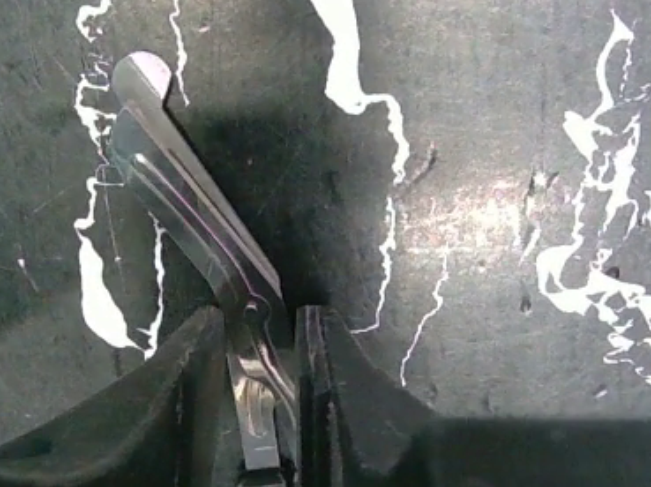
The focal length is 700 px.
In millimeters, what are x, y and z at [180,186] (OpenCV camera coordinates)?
(-29, -11, 138)

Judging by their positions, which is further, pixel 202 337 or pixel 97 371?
pixel 97 371

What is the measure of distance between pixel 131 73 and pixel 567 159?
8.7 centimetres

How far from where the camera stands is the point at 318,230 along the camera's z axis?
0.474 ft

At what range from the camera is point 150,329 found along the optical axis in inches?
5.99

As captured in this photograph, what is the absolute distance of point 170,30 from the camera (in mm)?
129

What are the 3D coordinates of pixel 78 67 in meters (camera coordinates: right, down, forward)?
(-0.048, -0.034, 0.131)

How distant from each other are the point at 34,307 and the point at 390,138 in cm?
8.5

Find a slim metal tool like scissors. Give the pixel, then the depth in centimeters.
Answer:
[182,187], 13.8 centimeters

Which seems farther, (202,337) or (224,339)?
(224,339)

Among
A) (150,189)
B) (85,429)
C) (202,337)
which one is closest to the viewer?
(85,429)

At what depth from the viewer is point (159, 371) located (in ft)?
0.328

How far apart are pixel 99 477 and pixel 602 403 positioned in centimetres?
14.0

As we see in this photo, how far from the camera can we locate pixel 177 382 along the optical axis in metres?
0.096

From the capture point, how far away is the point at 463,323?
0.502ft

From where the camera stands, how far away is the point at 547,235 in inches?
5.73

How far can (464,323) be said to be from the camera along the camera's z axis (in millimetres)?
153
